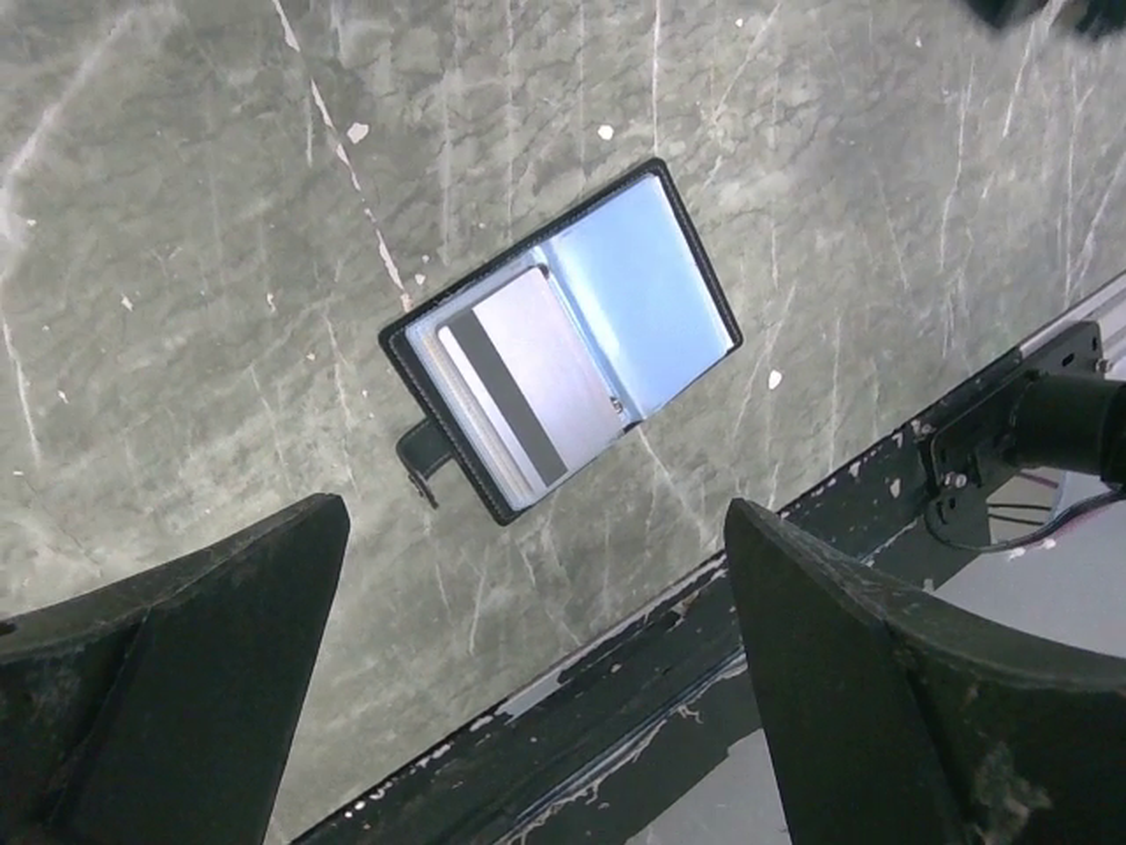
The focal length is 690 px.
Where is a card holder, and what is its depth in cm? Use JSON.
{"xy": [565, 342], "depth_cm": 30.8}
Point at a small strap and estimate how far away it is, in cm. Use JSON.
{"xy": [424, 449], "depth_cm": 29.4}
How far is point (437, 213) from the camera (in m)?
0.285
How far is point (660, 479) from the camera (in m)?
0.355
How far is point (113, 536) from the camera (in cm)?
24.7
